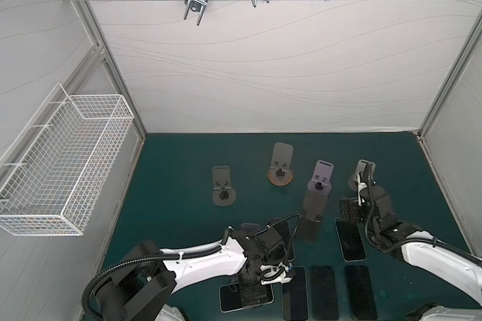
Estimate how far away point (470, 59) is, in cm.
99.6
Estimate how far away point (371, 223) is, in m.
0.686
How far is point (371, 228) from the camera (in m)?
0.684
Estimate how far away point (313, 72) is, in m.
1.061
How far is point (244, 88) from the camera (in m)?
1.116
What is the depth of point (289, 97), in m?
1.161
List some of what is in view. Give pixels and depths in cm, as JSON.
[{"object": "grey round stand", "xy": [223, 195], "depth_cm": 105.9}]
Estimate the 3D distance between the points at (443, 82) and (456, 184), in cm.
38.6
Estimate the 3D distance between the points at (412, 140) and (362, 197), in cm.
70.6
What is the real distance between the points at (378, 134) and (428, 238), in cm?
78.3
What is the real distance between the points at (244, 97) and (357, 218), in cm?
62.8
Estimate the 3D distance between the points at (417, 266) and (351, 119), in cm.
74.0
